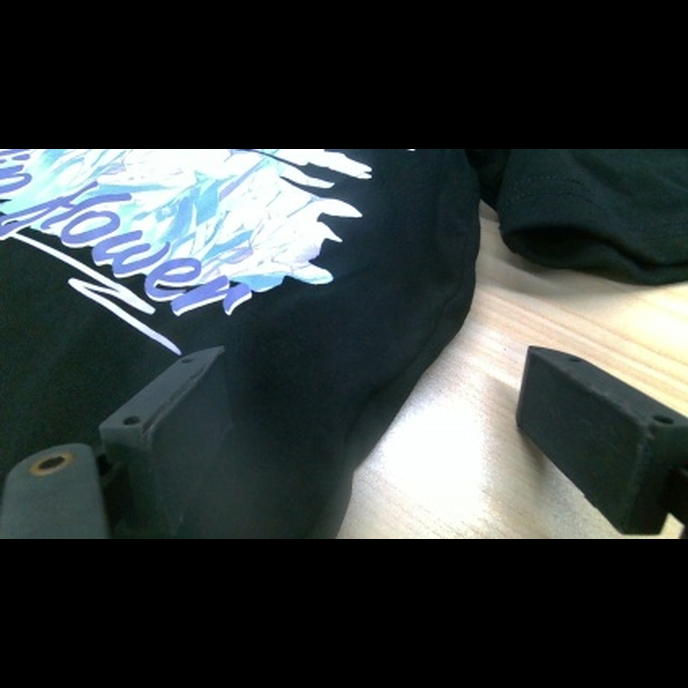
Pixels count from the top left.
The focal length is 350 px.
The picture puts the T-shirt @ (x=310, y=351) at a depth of 105 mm.
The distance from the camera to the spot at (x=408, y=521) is 89 mm.
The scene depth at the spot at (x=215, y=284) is 120 mm.
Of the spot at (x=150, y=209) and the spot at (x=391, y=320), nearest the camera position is the spot at (x=391, y=320).
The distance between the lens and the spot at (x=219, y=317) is 114 mm.
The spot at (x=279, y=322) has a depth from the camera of 111 mm.
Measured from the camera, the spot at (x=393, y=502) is 92 mm away.
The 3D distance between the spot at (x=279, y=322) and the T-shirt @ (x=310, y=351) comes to 15 mm.
